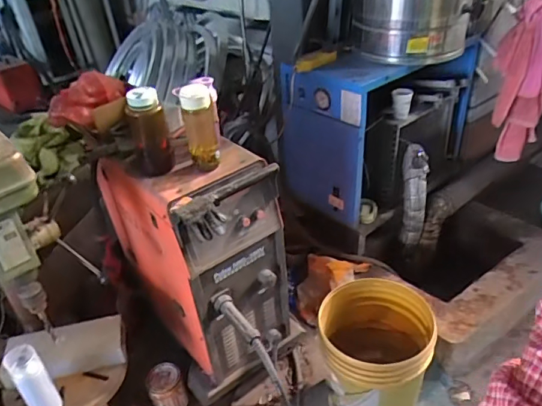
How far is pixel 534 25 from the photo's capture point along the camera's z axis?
1.714m

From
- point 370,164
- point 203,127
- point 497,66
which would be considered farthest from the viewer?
point 497,66

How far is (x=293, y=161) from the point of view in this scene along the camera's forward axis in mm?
1707

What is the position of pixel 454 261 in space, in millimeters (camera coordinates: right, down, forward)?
(727, 231, 1842)

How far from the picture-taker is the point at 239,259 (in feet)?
3.816

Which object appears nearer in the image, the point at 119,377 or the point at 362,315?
the point at 119,377

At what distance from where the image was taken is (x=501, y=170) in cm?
206.3

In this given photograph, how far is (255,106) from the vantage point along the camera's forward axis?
193.5 cm

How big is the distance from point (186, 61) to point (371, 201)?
916mm

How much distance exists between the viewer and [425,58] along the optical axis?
5.031 feet

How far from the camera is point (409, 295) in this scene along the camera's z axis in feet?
4.296

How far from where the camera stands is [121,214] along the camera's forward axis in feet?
4.385

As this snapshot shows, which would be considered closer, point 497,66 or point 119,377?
point 119,377

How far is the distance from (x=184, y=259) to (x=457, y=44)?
120.4 cm

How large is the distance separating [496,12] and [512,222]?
0.794m

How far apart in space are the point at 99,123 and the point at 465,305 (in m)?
1.220

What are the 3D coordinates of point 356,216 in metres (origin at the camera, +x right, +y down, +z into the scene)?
(0.294, 0.048, 1.604)

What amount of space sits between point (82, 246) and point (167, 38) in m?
0.968

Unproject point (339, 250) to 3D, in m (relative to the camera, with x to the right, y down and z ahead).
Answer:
(0.251, 0.175, 1.703)

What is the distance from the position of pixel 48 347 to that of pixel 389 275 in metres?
1.090

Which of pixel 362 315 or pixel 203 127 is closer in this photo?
pixel 203 127

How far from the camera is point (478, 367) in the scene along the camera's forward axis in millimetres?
1448

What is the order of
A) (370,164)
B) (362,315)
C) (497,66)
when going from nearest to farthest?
(362,315), (370,164), (497,66)
